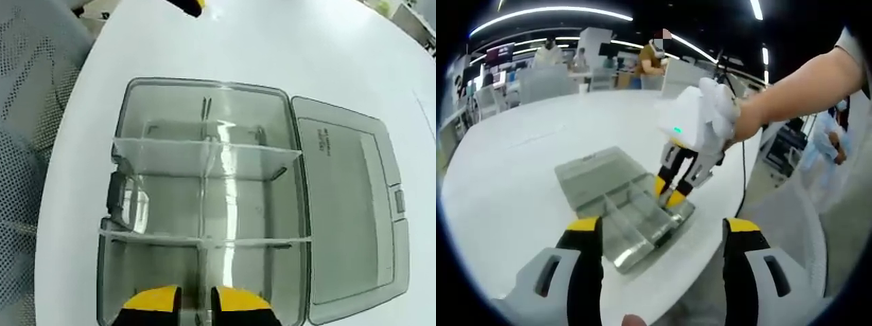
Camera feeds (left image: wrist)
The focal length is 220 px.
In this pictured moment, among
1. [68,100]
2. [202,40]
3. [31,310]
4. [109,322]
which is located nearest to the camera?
[109,322]

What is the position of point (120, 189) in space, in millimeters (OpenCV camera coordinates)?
(-56, 15, 119)

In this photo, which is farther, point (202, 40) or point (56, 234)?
point (202, 40)

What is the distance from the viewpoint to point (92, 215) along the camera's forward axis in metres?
0.147

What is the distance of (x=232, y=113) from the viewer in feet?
0.600

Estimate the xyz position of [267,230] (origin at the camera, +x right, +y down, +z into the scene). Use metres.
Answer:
(0.039, 0.050, 0.162)

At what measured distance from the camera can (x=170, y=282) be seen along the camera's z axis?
13.7cm

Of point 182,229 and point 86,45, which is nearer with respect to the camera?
point 182,229

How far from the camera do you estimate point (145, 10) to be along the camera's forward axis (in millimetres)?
266

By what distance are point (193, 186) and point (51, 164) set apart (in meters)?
0.128

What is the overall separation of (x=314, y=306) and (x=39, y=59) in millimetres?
330

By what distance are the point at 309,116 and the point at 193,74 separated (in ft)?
0.393

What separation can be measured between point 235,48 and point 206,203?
0.188 meters

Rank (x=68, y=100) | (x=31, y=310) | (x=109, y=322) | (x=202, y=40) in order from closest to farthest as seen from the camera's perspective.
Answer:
(x=109, y=322) < (x=31, y=310) < (x=68, y=100) < (x=202, y=40)

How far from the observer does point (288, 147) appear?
0.504 feet

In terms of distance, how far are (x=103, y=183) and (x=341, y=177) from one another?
0.193 metres

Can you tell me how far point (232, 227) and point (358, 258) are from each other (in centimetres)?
10.7

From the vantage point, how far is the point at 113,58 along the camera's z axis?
21.6cm

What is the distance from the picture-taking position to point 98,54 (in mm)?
217

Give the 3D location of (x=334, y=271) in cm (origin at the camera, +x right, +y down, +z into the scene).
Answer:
(8.6, 7.3, 13.0)

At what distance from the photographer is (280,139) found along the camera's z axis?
16.6 centimetres

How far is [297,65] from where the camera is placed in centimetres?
25.1
